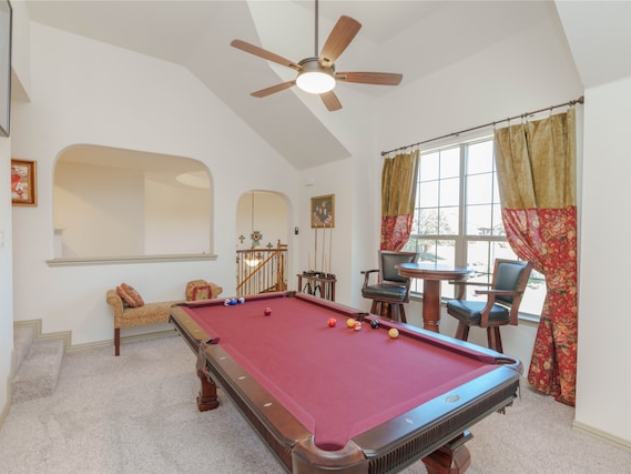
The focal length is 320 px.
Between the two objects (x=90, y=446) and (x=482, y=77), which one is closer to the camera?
(x=90, y=446)

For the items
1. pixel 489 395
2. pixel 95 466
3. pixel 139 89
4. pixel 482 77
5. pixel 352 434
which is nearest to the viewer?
pixel 352 434

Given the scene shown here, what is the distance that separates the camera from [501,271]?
9.79 ft

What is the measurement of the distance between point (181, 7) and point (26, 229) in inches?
112

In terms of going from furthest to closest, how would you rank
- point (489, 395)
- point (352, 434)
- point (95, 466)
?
point (95, 466), point (489, 395), point (352, 434)

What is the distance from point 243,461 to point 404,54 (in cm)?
418

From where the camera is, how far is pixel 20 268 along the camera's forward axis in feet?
11.1

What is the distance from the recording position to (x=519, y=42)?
308 centimetres

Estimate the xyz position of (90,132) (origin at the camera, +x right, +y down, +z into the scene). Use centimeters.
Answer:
(-263, -122, 376)

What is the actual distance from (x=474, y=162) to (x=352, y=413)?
3284mm

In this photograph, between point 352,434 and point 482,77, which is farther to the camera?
point 482,77

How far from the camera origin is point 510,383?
4.44 feet

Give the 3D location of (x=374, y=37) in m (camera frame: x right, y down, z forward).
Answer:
(0.66, -2.24, 3.61)

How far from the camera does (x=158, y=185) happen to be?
26.4ft

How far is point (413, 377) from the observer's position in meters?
1.41

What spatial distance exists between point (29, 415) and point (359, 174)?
4.10 meters

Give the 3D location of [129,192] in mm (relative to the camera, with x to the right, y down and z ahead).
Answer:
(-3849, -916, 6653)

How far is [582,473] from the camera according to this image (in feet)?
5.91

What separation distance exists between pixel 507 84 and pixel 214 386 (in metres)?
3.83

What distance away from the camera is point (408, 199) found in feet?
13.3

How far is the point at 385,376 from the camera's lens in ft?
4.67

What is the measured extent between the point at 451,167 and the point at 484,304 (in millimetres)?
1682

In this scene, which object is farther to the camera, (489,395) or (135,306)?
(135,306)
